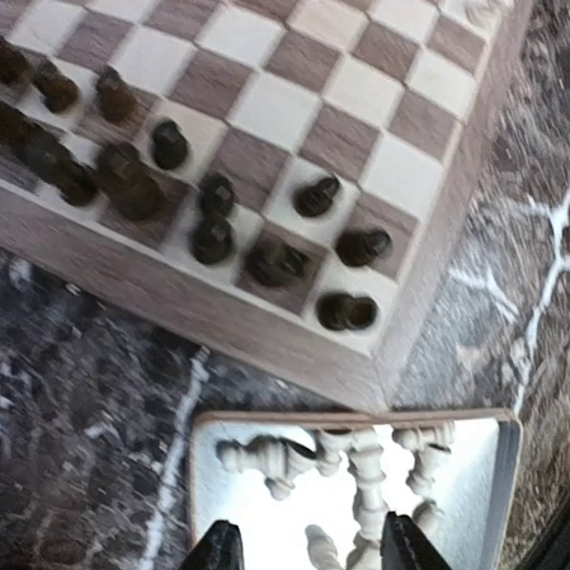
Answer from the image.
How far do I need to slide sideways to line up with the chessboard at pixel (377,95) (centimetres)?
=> 3.0 right
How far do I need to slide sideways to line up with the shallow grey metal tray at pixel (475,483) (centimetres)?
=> 9.2 right
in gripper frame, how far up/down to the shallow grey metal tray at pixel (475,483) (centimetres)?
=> 8.8 down
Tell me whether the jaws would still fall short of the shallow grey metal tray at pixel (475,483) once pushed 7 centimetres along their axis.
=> Yes
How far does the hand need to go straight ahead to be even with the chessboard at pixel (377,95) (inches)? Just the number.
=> 5.5
